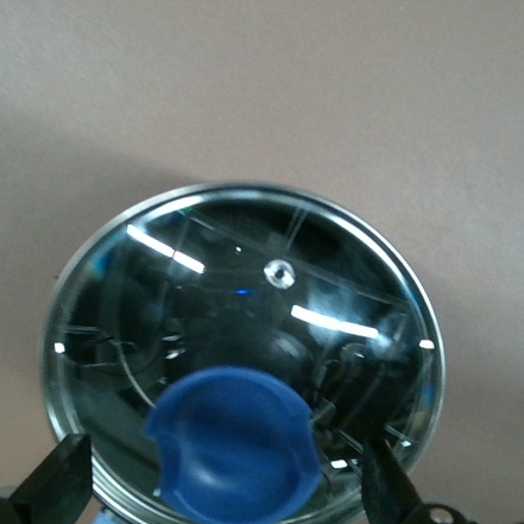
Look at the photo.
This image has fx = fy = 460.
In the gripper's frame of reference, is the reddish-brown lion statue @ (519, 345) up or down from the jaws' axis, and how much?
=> No reddish-brown lion statue in view
Where in the image do you see the blue knob, and how far from the camera (in centimetres)?
=> (235, 446), 15.2 centimetres
